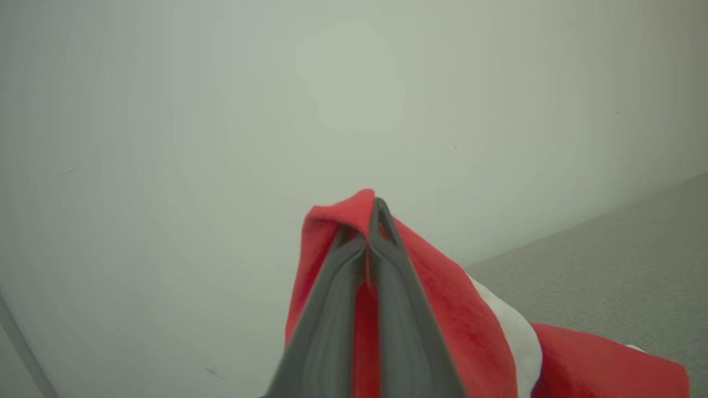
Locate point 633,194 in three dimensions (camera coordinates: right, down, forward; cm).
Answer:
(90.0, -8.0, 85.0)

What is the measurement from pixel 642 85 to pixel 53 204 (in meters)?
1.775

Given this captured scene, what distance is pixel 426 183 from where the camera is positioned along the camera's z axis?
0.797 metres

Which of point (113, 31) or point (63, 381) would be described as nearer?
point (113, 31)

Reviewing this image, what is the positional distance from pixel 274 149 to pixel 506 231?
0.736m

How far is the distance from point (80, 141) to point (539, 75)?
4.242 feet

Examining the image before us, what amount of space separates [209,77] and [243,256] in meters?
0.497

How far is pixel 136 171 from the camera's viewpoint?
0.741 metres

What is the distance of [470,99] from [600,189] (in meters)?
0.520

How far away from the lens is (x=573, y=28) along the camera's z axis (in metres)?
0.742

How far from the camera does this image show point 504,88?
760 mm

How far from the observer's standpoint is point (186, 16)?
66.6 cm

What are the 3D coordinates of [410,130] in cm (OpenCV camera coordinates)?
(15.6, -25.1, 76.5)

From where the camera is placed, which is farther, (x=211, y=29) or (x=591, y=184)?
(x=591, y=184)

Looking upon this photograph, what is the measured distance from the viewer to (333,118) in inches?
29.43

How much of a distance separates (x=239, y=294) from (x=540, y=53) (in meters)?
1.120

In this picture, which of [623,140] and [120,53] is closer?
[120,53]

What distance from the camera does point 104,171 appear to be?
0.735 meters

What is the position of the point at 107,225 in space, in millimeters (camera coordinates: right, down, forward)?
(-711, 19, 760)

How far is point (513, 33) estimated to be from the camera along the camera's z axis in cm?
73.4

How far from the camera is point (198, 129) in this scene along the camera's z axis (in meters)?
0.735
